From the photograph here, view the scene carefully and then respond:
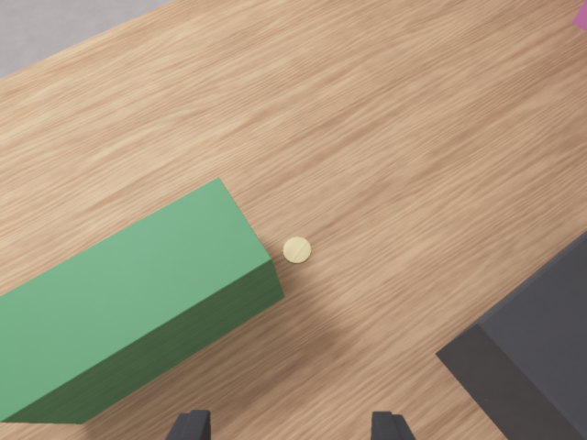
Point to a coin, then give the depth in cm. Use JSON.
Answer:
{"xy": [296, 250], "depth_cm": 26.7}

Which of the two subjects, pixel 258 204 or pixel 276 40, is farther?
pixel 276 40

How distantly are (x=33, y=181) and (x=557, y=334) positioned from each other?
1.135 feet

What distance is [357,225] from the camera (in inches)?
10.80

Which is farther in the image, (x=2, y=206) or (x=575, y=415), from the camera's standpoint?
(x=2, y=206)

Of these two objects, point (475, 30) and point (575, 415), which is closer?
point (575, 415)

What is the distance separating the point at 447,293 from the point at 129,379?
7.39 inches

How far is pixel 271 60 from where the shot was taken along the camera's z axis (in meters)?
0.35

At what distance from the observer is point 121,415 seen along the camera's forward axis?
23.2cm

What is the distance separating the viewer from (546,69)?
0.32 meters

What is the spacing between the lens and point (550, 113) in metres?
0.30

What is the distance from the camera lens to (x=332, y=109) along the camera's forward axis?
32.2 cm

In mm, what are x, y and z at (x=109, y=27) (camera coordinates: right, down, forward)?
(-678, -709, 1510)

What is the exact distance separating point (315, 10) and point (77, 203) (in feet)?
0.87

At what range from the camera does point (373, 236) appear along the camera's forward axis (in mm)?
269

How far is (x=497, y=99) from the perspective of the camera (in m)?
0.31

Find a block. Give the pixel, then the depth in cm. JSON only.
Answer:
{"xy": [130, 309], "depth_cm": 19.2}

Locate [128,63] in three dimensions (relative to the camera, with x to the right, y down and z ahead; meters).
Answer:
(-0.147, -0.139, 0.364)

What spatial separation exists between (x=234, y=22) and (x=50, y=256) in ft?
0.84
